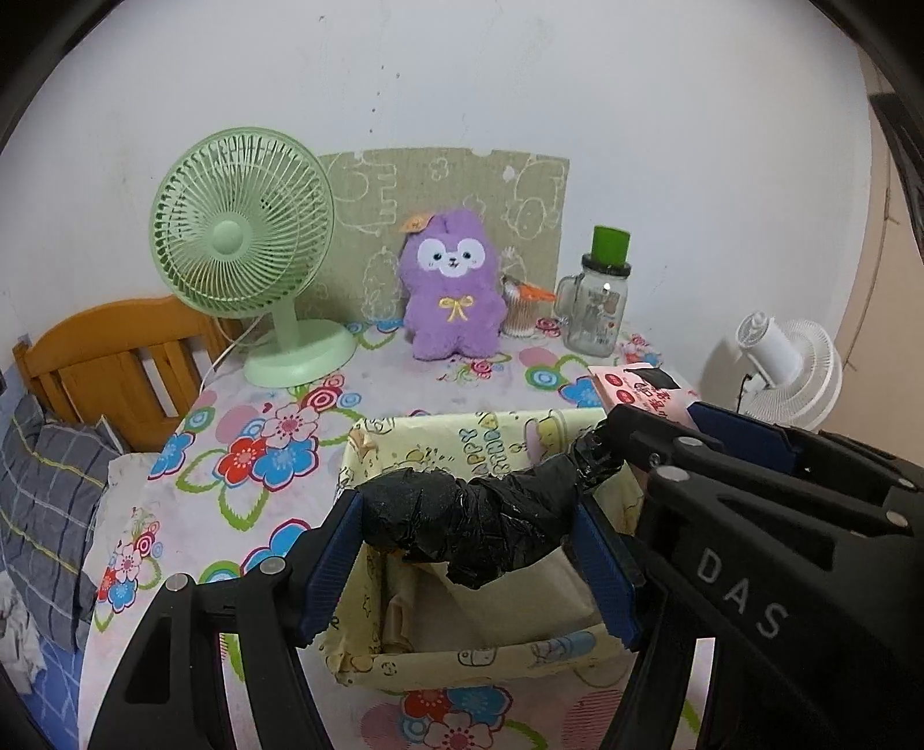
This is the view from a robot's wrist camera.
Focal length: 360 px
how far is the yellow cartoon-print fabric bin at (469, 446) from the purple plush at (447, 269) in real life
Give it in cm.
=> 28.9cm.
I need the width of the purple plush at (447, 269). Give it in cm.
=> 12.1cm.
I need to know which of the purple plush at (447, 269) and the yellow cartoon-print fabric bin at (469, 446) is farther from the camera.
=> The purple plush.
